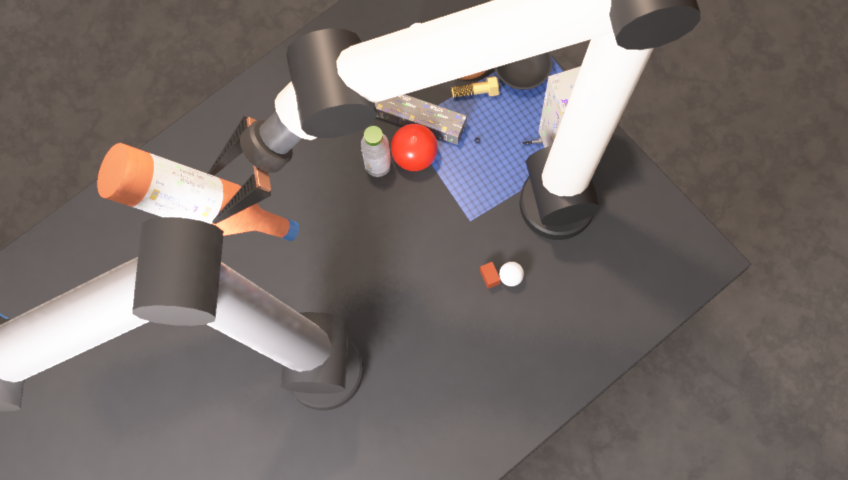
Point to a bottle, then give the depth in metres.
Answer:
(180, 192), 1.605 metres

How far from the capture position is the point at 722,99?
10.096 ft

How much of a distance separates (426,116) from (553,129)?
23.2 centimetres

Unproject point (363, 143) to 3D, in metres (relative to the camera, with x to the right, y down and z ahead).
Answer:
(-0.099, -0.159, 1.961)

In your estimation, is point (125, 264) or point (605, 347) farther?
point (605, 347)

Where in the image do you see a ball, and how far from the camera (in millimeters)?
(511, 273), 1958 millimeters

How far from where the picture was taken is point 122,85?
10.247 feet

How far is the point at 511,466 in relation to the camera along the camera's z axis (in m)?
1.902

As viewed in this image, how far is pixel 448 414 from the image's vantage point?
1930 mm

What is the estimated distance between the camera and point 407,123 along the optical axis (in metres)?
2.063

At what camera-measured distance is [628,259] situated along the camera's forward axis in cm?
200.2

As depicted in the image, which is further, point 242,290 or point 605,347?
point 605,347

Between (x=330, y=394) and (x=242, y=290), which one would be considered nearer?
(x=242, y=290)

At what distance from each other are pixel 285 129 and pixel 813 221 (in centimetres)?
183.2

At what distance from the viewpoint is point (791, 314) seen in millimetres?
2903

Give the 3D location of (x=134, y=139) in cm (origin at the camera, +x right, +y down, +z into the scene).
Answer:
(-74.6, -25.9, 307.6)

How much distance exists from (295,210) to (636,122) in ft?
4.270

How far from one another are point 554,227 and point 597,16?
0.682m

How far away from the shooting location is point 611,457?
2808 millimetres
